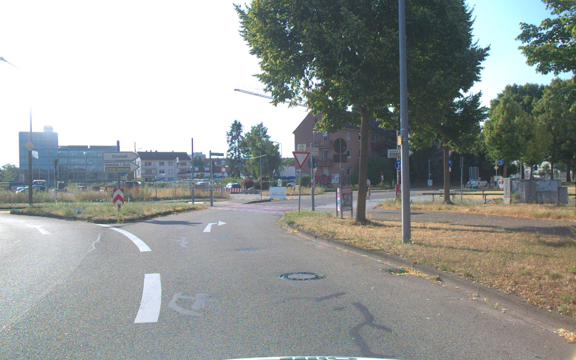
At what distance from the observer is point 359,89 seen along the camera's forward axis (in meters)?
12.8

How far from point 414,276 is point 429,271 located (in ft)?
1.04

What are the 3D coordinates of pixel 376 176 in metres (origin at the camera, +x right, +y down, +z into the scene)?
(13.30, -0.10, 76.36)

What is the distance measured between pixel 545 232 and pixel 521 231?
0.59 meters

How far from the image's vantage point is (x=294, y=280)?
7.54 m

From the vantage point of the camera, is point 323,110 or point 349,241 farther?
point 323,110

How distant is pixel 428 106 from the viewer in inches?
534

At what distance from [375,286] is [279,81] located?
1131 centimetres

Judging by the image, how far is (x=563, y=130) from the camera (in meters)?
73.8

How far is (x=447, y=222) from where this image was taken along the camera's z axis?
16.1 m

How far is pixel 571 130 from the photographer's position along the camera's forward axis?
242ft

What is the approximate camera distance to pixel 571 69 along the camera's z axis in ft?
24.4

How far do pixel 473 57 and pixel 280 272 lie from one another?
29.0 feet

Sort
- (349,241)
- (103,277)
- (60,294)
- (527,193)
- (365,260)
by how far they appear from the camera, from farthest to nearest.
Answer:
(527,193)
(349,241)
(365,260)
(103,277)
(60,294)

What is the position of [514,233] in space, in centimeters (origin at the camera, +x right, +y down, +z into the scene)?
(560, 136, 1225)

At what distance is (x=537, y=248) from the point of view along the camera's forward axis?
970 cm

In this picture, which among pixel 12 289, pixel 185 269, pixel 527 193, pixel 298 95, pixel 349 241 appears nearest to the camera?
pixel 12 289

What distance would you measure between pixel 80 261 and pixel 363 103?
26.2 ft

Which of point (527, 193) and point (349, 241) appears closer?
point (349, 241)

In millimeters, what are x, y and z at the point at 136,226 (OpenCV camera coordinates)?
(-5853, 1754, 18190)

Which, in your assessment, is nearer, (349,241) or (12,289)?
(12,289)

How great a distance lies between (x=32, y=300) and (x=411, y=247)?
7.00m

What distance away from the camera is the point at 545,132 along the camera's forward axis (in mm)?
67904
